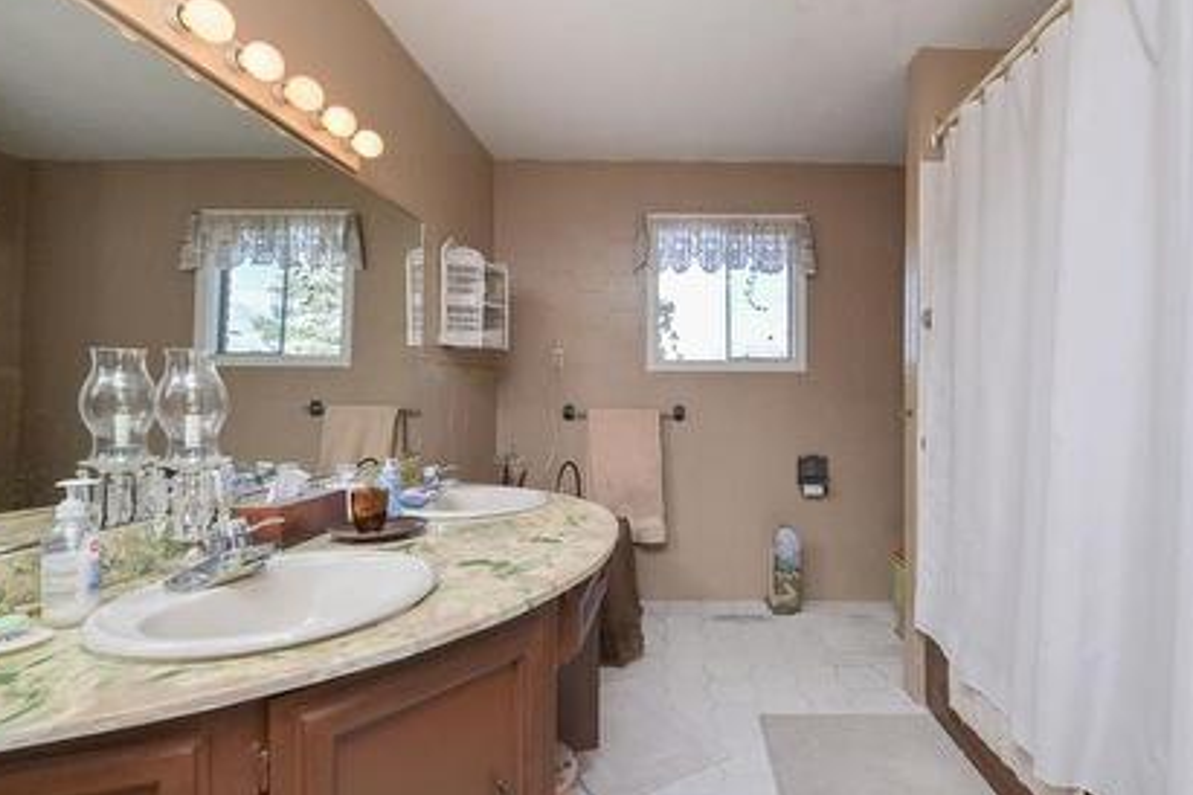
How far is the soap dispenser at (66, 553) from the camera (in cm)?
83.2
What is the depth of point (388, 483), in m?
1.633
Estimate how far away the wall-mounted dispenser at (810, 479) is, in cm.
311.3
